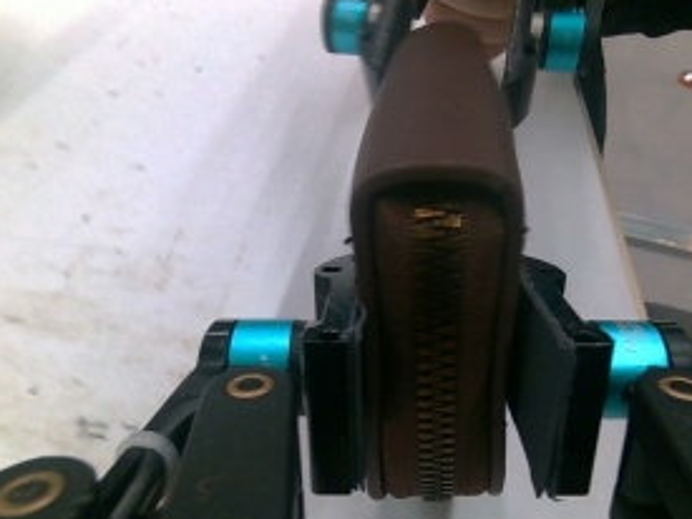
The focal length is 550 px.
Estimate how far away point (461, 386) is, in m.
0.088
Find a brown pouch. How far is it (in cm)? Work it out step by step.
Location: (439, 185)
Edges: (356, 260), (519, 260)
Size in pixels = 519 - 356 = 163 px
Physical size ≈ 2.4 cm
Distance = focal length · physical size / size in pixels = 550 · 2.4 / 163 = 8.1 cm
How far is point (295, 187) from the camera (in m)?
0.217
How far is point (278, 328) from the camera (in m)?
0.090
